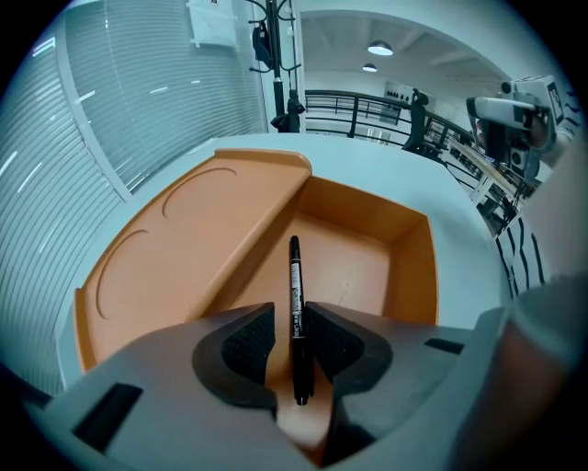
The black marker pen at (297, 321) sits 11.4 cm from the camera.
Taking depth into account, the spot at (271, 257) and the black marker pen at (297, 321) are 6.6 cm apart.
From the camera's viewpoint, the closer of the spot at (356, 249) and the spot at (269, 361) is the spot at (269, 361).
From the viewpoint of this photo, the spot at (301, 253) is 14.2 cm away.
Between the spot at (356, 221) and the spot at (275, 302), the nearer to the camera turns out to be the spot at (275, 302).
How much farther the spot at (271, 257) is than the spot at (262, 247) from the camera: 2.2 cm.
